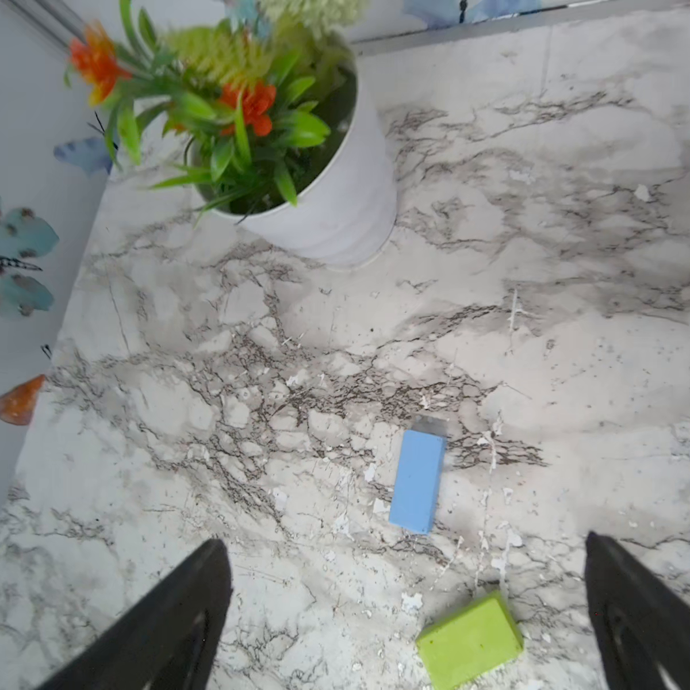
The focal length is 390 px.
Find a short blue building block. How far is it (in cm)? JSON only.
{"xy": [422, 447], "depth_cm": 26.8}
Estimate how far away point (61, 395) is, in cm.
42.5
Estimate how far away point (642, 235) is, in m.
0.264
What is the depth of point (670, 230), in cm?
25.9
